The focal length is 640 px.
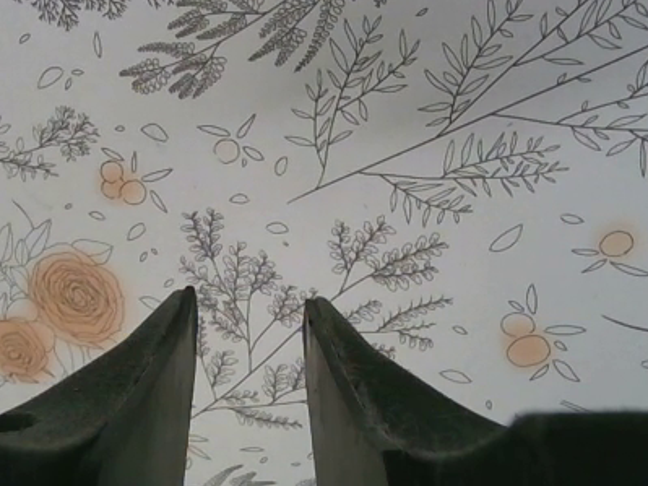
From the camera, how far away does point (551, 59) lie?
0.17 meters

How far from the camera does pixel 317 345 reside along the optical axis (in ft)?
0.37

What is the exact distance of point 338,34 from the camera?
17.7 cm

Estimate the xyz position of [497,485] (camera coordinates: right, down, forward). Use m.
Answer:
(0.011, 0.015, 0.041)

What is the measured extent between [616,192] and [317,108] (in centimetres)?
8.6

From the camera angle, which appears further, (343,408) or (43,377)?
(43,377)

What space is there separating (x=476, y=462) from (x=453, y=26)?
149mm

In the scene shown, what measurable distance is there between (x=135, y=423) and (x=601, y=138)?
150 millimetres

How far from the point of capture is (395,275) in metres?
0.20

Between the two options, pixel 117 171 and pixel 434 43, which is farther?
pixel 117 171

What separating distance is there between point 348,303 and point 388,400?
125mm

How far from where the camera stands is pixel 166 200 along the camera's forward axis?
0.21m

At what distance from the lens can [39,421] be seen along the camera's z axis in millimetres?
72

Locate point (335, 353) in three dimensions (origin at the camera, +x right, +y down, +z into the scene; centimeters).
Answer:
(0.2, 1.8, 10.5)

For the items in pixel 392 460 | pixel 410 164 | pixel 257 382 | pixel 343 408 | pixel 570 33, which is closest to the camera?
pixel 392 460

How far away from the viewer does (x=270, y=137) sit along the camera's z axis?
192 mm

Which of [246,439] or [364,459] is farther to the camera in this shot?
[246,439]

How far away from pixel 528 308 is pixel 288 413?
0.303 ft

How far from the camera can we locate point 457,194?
0.626 feet

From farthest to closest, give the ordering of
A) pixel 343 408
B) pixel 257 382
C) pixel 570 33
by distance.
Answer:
pixel 257 382, pixel 570 33, pixel 343 408

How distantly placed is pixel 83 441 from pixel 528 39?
0.499ft

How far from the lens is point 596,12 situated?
16.6cm

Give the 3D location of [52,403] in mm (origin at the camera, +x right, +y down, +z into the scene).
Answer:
(-35, 21, 80)
